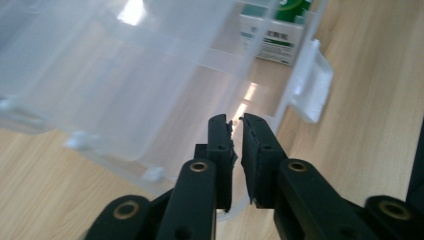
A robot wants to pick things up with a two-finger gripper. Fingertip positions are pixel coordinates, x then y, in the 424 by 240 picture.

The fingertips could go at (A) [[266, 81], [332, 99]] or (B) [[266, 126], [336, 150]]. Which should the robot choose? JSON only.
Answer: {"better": "A", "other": "misses"}

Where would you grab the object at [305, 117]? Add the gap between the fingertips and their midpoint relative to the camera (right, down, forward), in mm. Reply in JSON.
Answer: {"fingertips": [[275, 57], [333, 92]], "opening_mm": 71, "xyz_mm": [96, -48, 227]}

